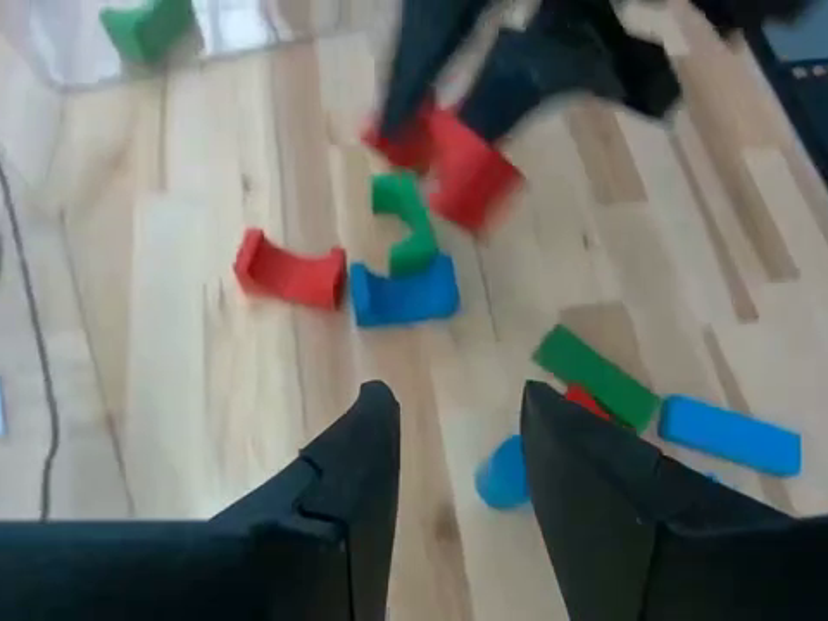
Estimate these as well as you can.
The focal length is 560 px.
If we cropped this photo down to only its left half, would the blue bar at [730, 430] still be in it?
no

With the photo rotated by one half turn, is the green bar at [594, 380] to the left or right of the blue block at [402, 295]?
left

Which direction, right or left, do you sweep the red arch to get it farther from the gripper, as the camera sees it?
left

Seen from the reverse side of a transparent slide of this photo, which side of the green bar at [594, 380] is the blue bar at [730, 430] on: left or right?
left

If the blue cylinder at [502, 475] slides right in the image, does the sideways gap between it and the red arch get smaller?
no

